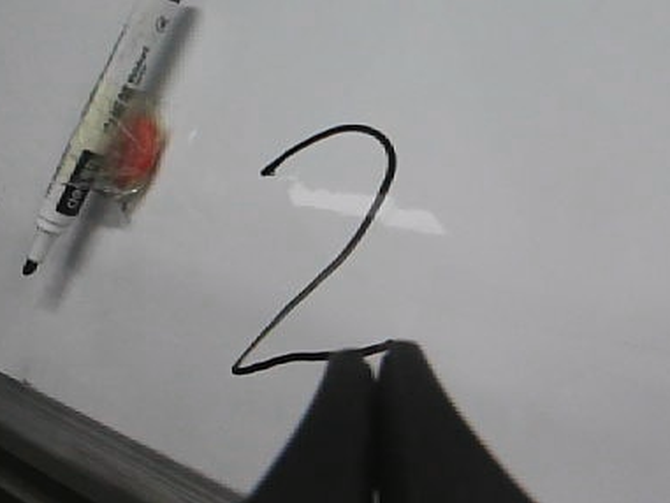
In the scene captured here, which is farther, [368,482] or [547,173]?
[547,173]

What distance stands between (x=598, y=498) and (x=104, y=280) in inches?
8.55

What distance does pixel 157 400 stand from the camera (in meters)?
0.34

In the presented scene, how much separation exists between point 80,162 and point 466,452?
294 millimetres

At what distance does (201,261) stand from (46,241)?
2.98 inches

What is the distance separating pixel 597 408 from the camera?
0.25m

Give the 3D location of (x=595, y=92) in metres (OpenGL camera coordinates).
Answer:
(0.081, 0.049, -0.262)

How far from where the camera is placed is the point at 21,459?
394 mm

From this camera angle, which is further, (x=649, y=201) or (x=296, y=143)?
(x=296, y=143)

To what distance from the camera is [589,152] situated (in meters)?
0.26

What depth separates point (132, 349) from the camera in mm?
354

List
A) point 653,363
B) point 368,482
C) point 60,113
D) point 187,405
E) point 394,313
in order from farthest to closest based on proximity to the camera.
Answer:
point 60,113 → point 187,405 → point 394,313 → point 653,363 → point 368,482

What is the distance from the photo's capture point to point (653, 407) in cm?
24.3

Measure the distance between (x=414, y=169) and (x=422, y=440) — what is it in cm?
21.2

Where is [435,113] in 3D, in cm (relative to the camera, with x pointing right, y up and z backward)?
(3.5, 4.8, -29.3)

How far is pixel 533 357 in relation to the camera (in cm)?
26.3

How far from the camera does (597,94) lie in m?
0.26

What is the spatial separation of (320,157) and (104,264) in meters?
0.11

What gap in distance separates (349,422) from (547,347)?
0.18m

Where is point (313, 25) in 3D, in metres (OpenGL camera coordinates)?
(-0.008, 0.088, -0.329)

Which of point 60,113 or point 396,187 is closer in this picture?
point 396,187

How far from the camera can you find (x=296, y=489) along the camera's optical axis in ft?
0.27

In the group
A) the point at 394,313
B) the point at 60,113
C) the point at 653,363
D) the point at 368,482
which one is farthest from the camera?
the point at 60,113
